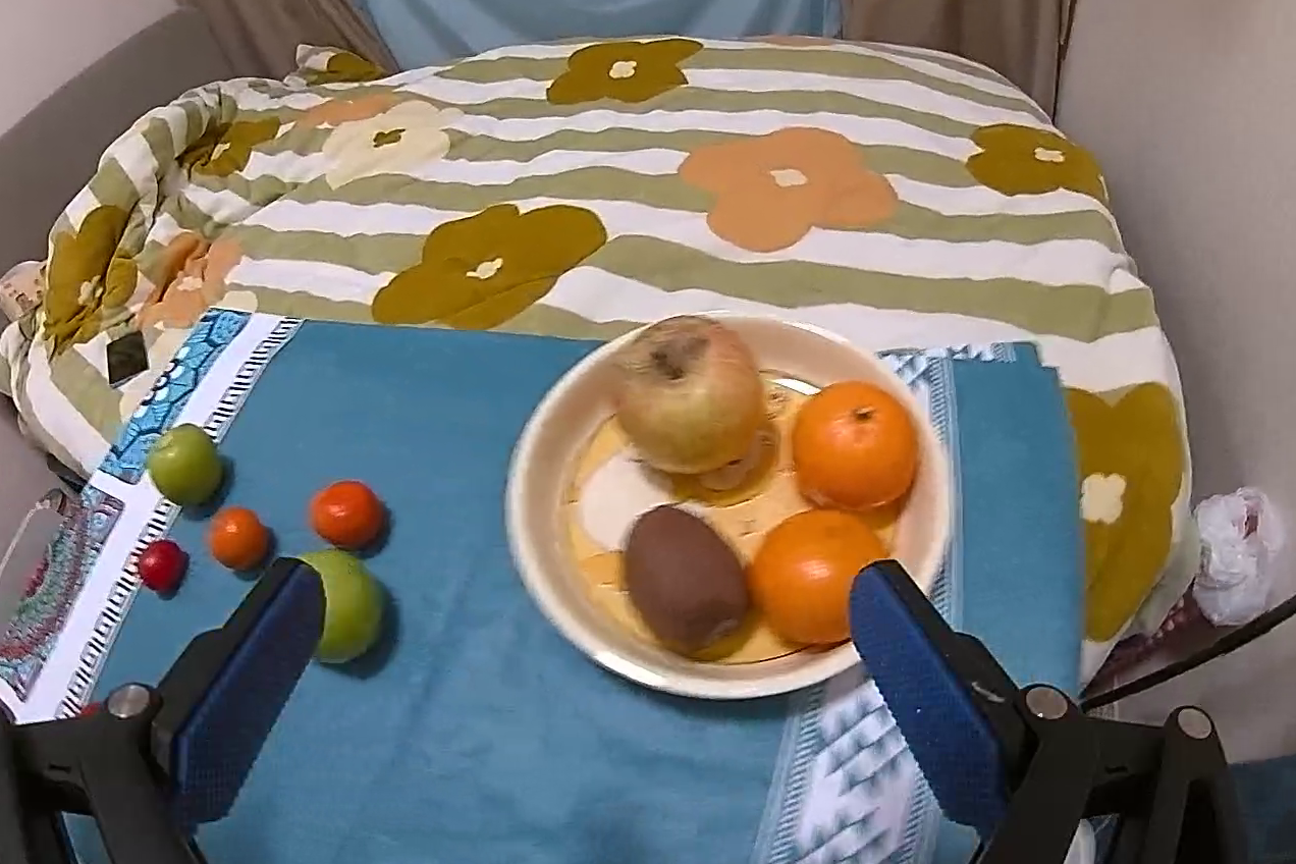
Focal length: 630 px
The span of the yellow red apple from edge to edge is 2.6 in.
